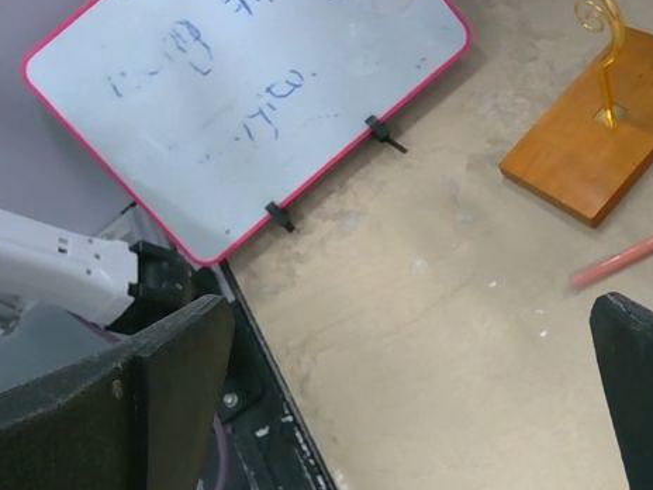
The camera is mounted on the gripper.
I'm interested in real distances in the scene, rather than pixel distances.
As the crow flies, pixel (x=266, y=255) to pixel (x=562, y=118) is 36.7 cm.
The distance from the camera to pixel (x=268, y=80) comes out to 70.0 cm.
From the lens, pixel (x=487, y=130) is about 66.3 cm away.
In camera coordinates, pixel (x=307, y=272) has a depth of 69.3 cm.
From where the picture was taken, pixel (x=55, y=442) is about 8.3 cm away.
